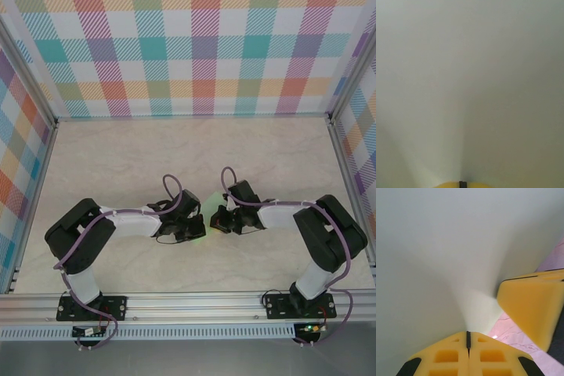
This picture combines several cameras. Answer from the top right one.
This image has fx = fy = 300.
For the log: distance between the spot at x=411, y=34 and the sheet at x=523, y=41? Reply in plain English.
The distance separating the spot at x=411, y=34 and the sheet at x=523, y=41 is roughly 3.8 cm.
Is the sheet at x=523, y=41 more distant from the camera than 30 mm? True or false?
true
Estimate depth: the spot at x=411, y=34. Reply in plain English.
The distance between the lens and the spot at x=411, y=34 is 8.8 cm.
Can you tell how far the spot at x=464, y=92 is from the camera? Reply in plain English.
The depth of the spot at x=464, y=92 is 8.2 cm.
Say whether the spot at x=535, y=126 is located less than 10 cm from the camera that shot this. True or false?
true
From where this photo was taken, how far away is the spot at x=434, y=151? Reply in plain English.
In camera coordinates, the spot at x=434, y=151 has a depth of 10.0 cm.
